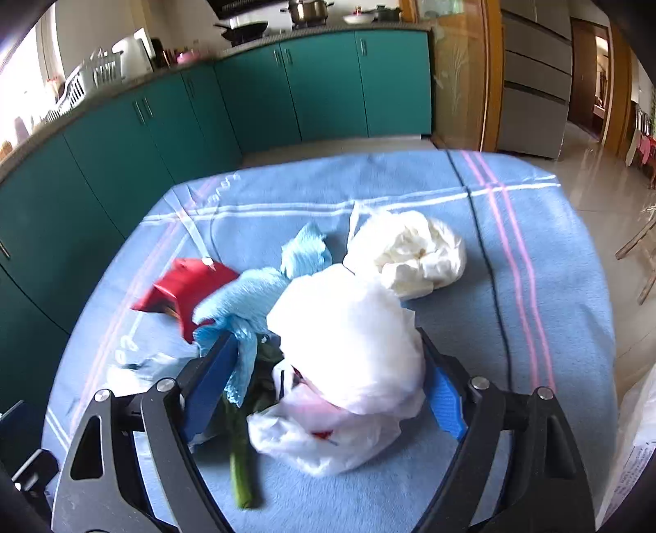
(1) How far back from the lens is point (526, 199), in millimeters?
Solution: 163 mm.
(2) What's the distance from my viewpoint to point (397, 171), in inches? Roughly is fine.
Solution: 10 in.
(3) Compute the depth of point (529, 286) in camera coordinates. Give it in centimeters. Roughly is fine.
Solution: 14 cm.
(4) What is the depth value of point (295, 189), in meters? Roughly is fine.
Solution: 0.27 m.
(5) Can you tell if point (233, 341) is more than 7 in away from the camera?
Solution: No.
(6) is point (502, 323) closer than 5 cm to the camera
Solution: No.
